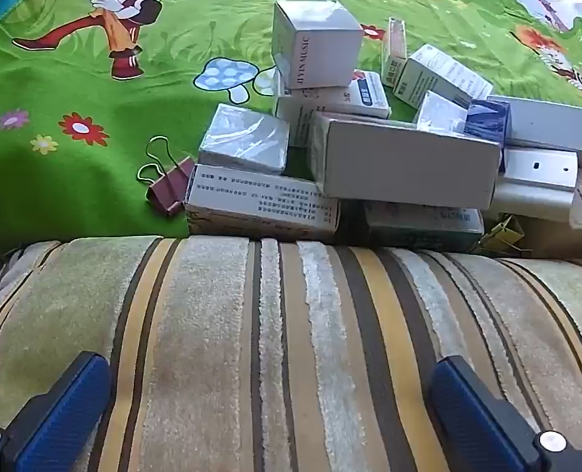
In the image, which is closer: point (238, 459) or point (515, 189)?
point (238, 459)

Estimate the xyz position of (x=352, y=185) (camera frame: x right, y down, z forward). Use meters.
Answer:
(0.028, -0.022, 0.170)

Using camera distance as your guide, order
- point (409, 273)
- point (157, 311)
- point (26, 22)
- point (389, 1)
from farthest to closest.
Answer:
point (389, 1), point (26, 22), point (409, 273), point (157, 311)

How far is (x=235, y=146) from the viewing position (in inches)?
7.59

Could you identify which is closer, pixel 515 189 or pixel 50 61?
pixel 515 189

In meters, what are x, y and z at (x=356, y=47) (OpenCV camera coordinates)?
(0.038, -0.107, 0.198)

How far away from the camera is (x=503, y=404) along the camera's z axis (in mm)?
81

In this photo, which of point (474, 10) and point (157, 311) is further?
point (474, 10)

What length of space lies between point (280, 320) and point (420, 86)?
0.234m

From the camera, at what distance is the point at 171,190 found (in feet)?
0.678

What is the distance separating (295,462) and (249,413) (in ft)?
0.061

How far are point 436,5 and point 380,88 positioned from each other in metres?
0.333

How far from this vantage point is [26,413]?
0.069m

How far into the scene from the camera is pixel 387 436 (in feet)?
0.304

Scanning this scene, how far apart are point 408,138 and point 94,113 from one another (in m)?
0.206

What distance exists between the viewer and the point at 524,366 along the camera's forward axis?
111 millimetres

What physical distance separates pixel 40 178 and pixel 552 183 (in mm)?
304

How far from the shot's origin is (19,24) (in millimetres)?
220

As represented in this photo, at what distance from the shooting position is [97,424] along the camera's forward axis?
89 millimetres

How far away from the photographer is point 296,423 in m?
0.094

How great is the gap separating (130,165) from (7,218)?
0.286 feet

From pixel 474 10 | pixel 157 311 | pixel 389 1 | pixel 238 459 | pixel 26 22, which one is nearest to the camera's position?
pixel 238 459

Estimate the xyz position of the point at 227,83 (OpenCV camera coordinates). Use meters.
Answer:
(-0.047, -0.114, 0.270)
